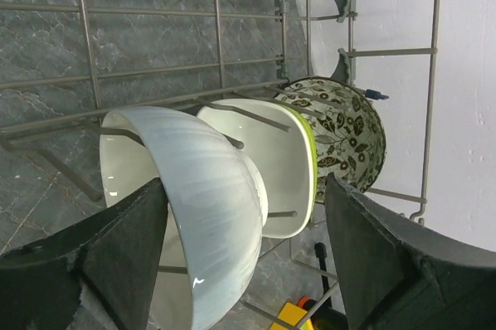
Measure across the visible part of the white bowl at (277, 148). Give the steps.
True size ≈ 9.7 cm
Edge pixels: (238, 99), (306, 222)
Size in the image = sqrt((306 - 238)^2 + (222 - 99)^2) = 141 px
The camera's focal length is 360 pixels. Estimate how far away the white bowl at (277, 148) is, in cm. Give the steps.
Depth = focal length * true size / size in the image = 360 * 9.7 / 141 = 24.8 cm
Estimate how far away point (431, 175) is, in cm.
49.9
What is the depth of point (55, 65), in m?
0.231
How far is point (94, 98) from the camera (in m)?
0.252
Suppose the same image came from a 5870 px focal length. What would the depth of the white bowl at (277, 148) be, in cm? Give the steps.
Depth = focal length * true size / size in the image = 5870 * 9.7 / 141 = 403.8 cm
